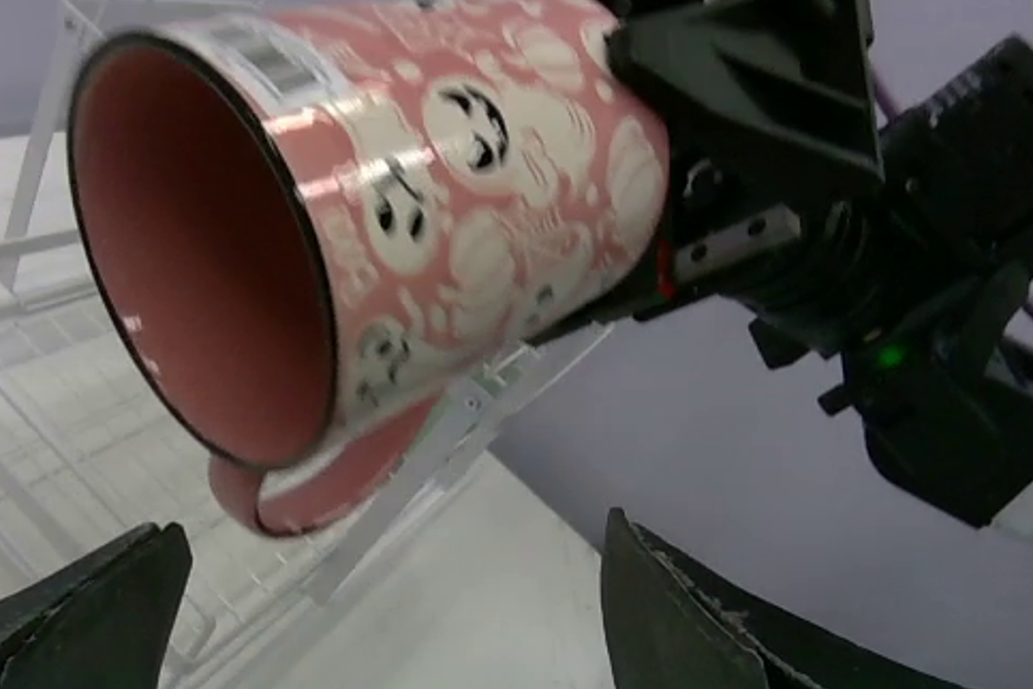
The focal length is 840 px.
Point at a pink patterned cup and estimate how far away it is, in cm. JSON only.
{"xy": [345, 200], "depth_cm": 13.5}
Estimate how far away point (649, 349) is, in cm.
72.3
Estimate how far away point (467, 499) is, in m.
0.716
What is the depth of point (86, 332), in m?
0.609
